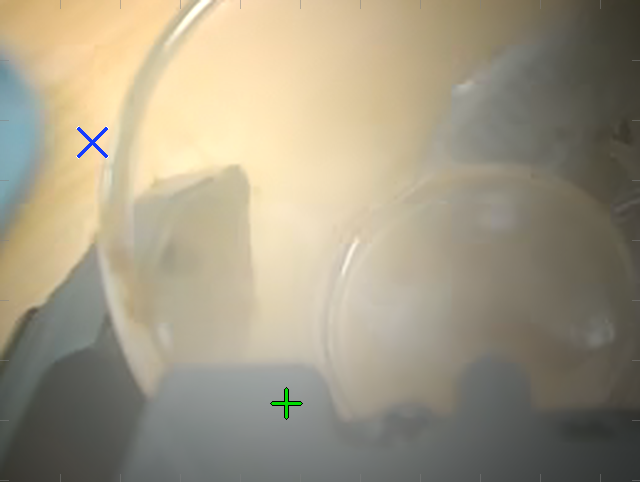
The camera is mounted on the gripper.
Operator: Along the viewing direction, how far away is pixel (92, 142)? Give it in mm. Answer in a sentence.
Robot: From the viewpoint of this photo, pixel (92, 142) is 226 mm away.
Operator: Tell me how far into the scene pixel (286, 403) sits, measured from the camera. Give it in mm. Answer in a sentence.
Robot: In camera coordinates, pixel (286, 403) has a depth of 57 mm.
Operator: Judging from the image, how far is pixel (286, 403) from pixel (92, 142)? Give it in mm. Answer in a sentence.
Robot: As the crow flies, pixel (286, 403) to pixel (92, 142) is 184 mm.
